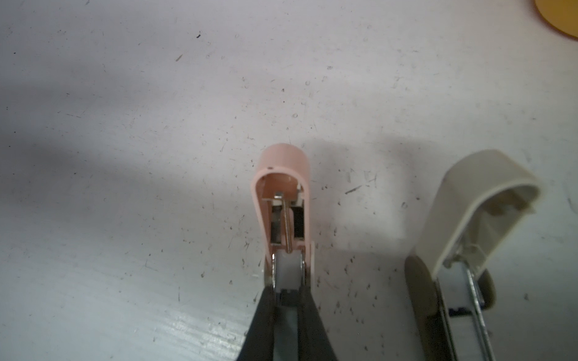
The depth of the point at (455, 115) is 5.6 inches.
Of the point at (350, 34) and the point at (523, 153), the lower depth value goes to the point at (523, 153).
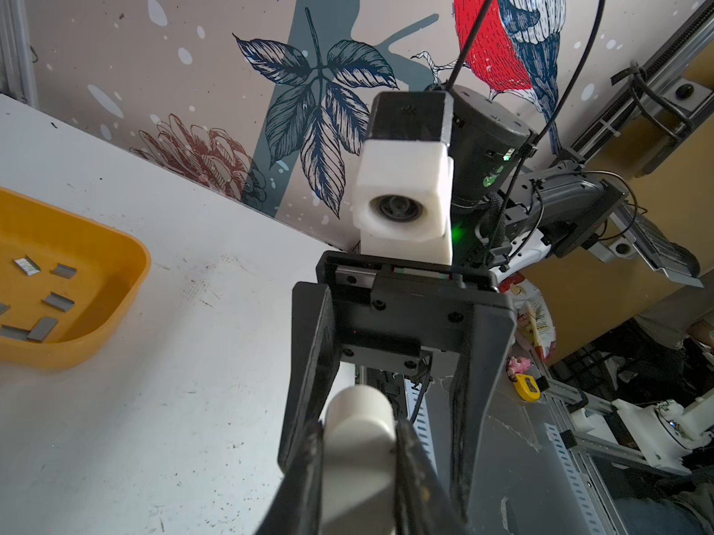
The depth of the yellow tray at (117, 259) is 15.9 inches.
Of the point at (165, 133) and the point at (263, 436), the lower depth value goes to the point at (263, 436).
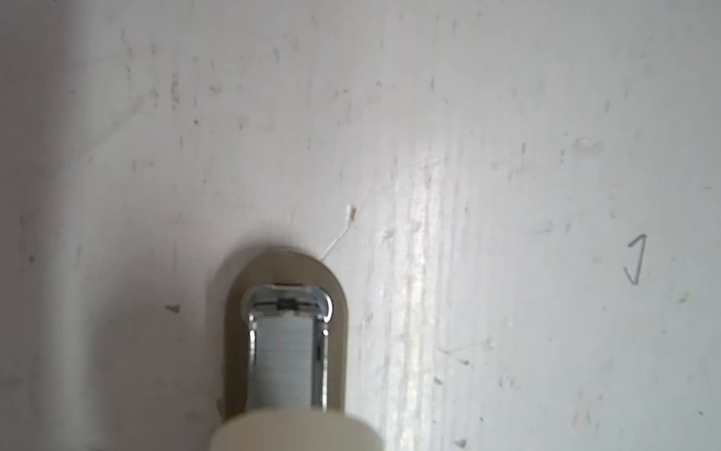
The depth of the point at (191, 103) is 3.6 inches.
